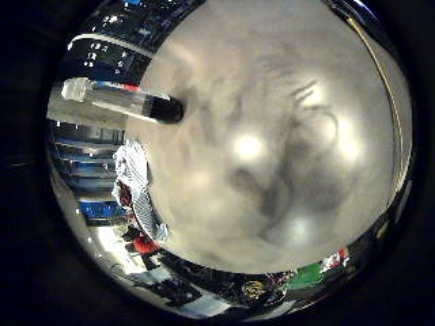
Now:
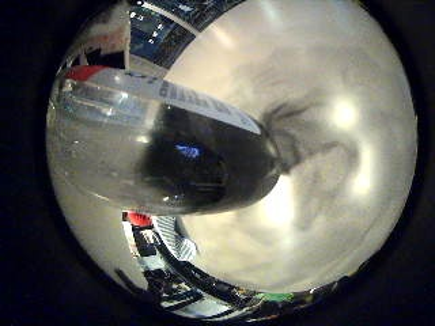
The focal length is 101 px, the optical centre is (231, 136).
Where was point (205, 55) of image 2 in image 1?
[151, 80]
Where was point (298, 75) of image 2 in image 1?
[182, 73]
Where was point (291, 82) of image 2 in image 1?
[179, 79]
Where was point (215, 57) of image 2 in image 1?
[155, 80]
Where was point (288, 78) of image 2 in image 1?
[178, 77]
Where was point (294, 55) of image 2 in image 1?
[183, 61]
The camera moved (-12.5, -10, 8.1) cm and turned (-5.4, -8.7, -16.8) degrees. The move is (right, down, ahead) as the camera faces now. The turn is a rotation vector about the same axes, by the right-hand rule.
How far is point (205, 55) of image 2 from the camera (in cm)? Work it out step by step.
Same point in image 1: (151, 80)
Lens distortion: too large to triangulate
Depth by eye ≈ 26.0 cm
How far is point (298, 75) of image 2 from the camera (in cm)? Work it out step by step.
Same point in image 1: (182, 73)
Lens distortion: too large to triangulate
Depth by eye ≈ 10.8 cm
